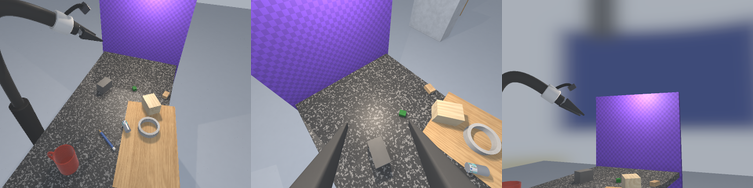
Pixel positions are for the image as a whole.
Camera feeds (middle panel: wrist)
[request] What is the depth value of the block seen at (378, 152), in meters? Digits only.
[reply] 0.335
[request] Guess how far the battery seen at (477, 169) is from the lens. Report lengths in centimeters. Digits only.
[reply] 32.7
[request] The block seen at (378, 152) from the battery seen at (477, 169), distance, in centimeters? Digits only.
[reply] 27.6
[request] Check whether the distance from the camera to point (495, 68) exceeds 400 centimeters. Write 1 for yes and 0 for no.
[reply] 0
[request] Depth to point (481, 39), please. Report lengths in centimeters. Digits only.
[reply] 203.2
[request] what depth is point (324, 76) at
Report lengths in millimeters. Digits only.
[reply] 484
